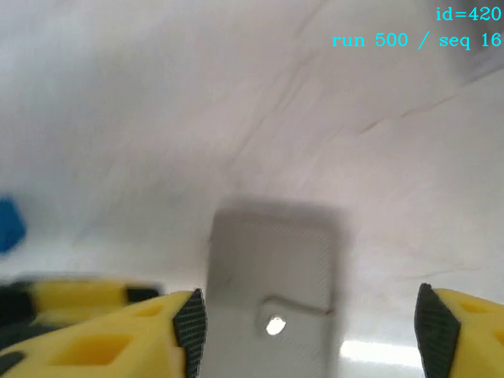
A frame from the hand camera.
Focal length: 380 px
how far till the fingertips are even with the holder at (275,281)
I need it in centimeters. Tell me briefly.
Roughly 10.0 centimeters ahead of the tips.
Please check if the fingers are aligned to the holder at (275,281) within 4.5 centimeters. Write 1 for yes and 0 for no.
0
